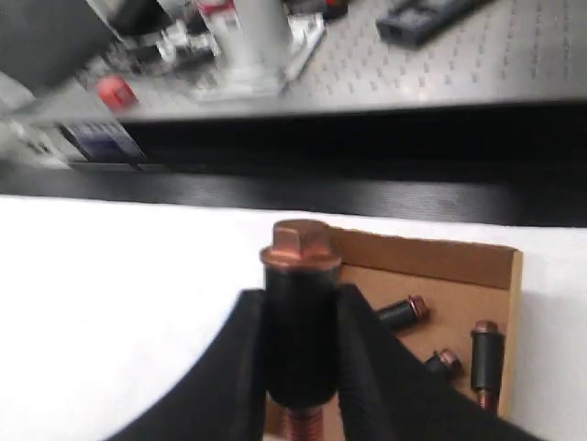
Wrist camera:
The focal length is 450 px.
Input: How far away does the spot at [376, 220] sit from the point where this was shot in m?
Output: 0.432 m
Input: What's the distance to the spot at [243, 36] from the camera position in m?
Output: 0.556 m
Input: Depth to the spot at [348, 22], please. (Unit: m)
Output: 0.636 m
Input: Checking: how far is the spot at [251, 217] from my camera right now in m?
Output: 0.482 m
Input: I need to know if the spot at [379, 372] is closer than 0.2 m to the camera.
Output: Yes
Input: i need the depth for the spot at [203, 28]
(Unit: m)
Output: 0.667 m
Input: Tell me the distance from the camera to the spot at [388, 282]. (Unit: m)
Output: 0.376 m
